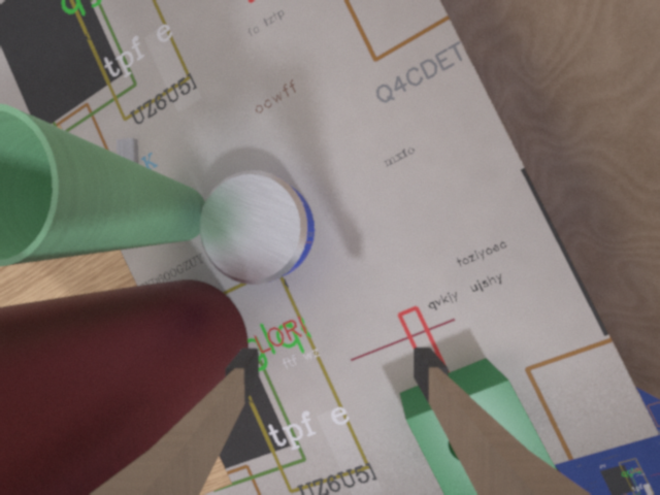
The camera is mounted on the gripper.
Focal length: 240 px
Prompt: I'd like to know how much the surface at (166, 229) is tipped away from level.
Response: 84°.

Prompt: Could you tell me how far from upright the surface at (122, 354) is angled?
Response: 2°.

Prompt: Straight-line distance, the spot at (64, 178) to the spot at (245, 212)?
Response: 3.5 inches.

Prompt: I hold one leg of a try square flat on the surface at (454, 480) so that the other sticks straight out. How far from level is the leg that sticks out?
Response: 90°.

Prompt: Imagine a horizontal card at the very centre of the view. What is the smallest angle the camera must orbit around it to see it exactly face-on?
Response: 8°.

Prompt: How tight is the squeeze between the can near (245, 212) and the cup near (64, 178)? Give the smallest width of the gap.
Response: 0.5 inches.

